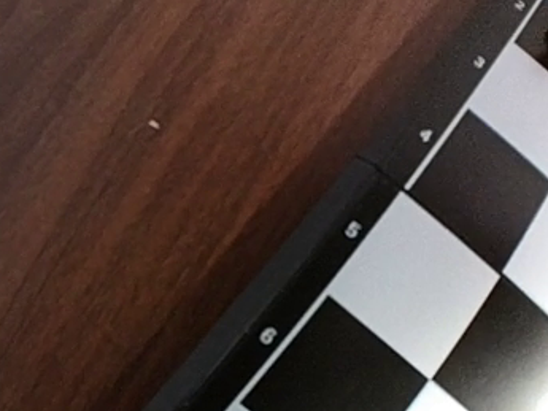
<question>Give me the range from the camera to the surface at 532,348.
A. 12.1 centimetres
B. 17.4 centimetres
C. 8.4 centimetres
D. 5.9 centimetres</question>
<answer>A</answer>
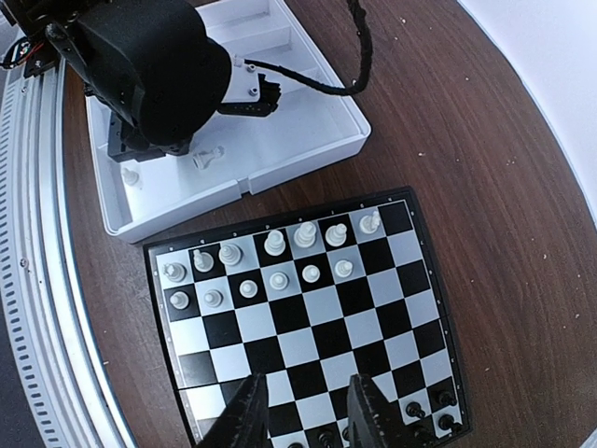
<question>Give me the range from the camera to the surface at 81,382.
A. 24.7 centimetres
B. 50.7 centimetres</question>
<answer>A</answer>
